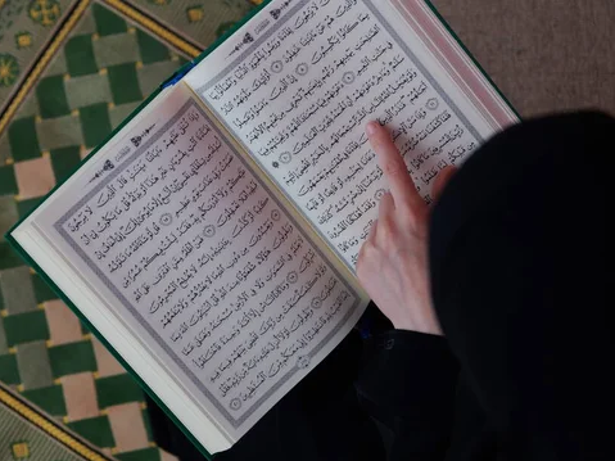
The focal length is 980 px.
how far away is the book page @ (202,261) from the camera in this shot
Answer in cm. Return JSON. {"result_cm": 74.8}
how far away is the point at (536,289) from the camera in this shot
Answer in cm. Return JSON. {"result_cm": 56.1}
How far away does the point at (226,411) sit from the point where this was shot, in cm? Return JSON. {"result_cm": 75.2}
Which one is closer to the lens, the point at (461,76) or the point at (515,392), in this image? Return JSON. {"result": "point at (515,392)"}
